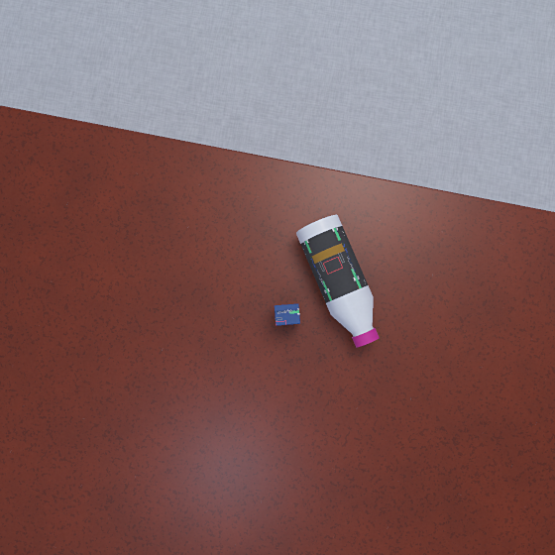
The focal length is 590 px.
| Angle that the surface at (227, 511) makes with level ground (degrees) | 0 |
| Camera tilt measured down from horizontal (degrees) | 85 |
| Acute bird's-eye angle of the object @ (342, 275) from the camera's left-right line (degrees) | 67 |
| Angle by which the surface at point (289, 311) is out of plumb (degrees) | 90 |
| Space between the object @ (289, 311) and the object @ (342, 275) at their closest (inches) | 1.2 |
